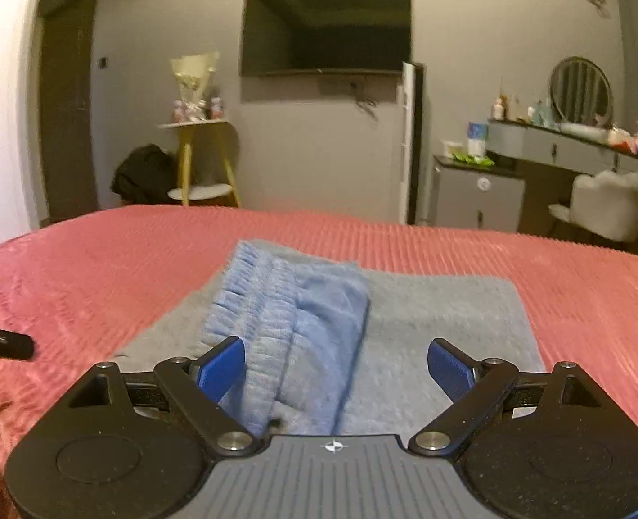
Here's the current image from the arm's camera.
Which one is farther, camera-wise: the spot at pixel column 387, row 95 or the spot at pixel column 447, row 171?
the spot at pixel column 387, row 95
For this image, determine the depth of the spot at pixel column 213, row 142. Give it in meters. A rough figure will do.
2.1 m
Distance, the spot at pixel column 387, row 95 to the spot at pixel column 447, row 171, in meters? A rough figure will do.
0.7 m
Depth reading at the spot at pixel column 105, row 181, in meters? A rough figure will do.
2.5 m
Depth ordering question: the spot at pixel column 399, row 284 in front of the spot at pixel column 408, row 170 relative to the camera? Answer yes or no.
yes
